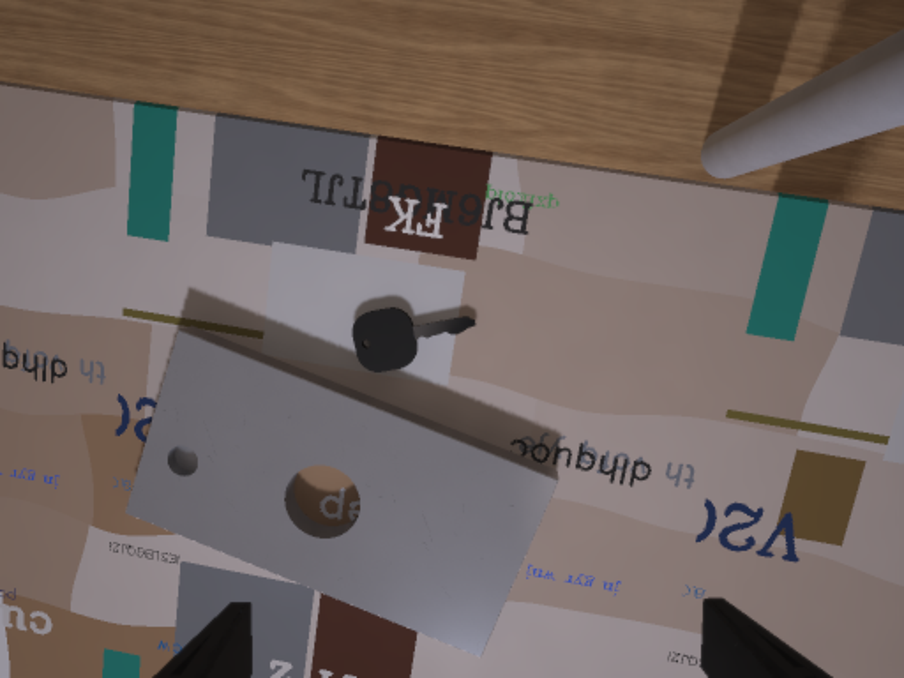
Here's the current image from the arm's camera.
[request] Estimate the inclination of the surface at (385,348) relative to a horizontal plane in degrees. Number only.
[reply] 0
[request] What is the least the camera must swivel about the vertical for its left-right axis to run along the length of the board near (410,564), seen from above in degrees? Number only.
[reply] 21
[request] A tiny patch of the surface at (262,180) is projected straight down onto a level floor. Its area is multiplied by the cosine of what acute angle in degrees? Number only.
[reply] 0
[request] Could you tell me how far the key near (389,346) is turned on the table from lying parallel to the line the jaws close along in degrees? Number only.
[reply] 12
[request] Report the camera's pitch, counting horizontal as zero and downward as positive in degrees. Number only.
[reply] 80
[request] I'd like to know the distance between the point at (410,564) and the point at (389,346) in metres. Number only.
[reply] 0.10
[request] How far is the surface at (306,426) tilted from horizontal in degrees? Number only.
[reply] 0
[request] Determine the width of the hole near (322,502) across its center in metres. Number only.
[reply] 0.03
